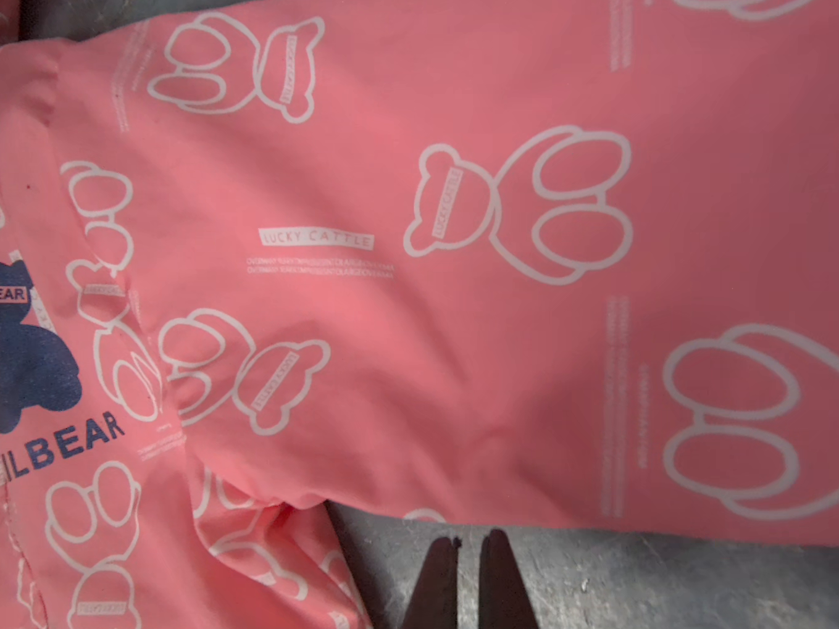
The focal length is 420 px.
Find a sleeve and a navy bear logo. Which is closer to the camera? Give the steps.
Sleeve: pixel (522, 296), depth ~ 12.3 cm
Navy bear logo: pixel (18, 352), depth ~ 18.0 cm
Compare the depths: 12.3 < 18.0
Answer: sleeve
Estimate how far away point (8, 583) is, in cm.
22.3
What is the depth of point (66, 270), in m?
0.174
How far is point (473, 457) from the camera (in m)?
0.130
